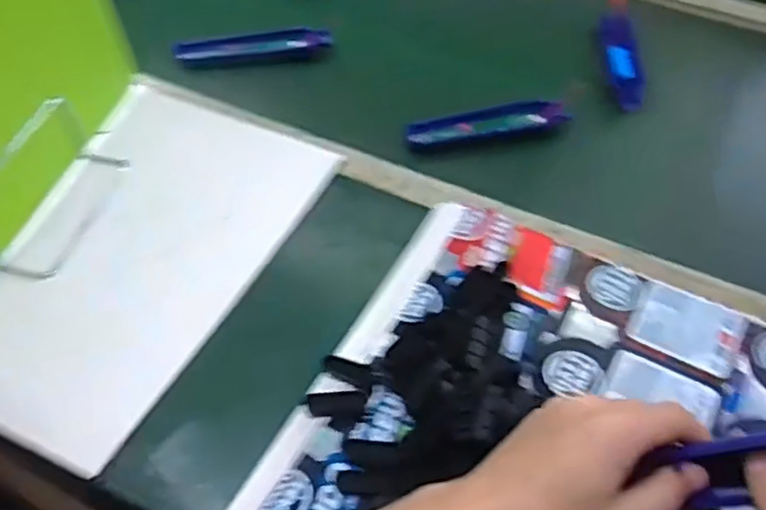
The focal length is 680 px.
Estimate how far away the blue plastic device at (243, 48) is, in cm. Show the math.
Edge pixels: (173, 54), (332, 41)
Physical size ≈ 18.4 cm
Apparent size = sqrt((332 - 173)^2 + (54 - 41)^2) = 160 px
Depth = focal length * physical size / apparent size = 680 * 18.4 / 160 = 78.2 cm
